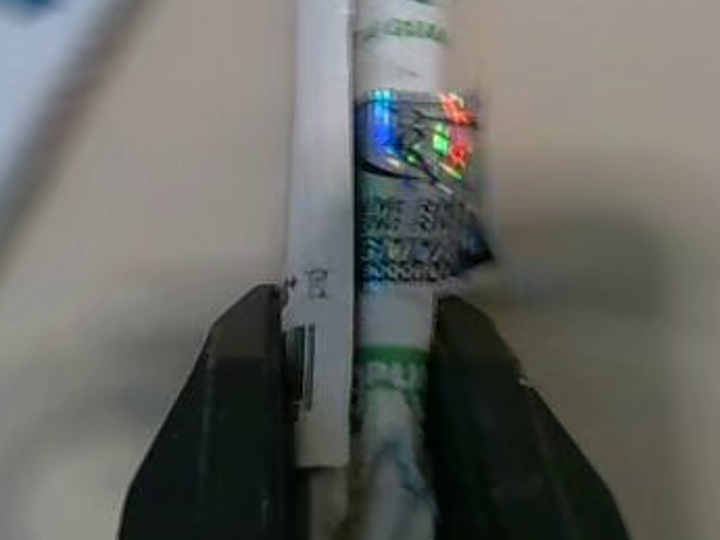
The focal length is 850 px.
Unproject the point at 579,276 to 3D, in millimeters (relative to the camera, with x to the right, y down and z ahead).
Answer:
(26, 1, 105)

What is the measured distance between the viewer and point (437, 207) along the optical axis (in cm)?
9.4

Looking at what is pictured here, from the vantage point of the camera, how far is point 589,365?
0.103 meters

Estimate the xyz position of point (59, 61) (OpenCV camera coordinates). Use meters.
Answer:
(-0.037, -0.026, 0.099)

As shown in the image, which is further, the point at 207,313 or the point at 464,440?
the point at 207,313

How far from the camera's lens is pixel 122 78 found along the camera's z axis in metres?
0.106

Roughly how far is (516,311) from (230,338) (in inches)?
1.45

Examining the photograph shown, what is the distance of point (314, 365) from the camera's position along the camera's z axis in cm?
9.0

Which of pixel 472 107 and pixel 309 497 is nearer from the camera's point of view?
pixel 309 497

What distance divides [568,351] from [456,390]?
0.079 feet

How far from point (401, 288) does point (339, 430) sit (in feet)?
0.053

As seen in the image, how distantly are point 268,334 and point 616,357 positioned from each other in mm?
43

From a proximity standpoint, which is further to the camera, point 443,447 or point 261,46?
point 261,46

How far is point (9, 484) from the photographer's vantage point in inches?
3.82

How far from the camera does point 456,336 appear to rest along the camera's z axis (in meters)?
0.089

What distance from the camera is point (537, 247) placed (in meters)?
0.105

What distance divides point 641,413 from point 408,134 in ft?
0.137

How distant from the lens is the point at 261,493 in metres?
0.071

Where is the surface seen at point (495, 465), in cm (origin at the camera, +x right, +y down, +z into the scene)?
(1.2, 1.7, 7.6)

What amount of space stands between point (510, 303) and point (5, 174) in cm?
6.2

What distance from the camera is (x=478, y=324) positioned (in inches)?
3.61
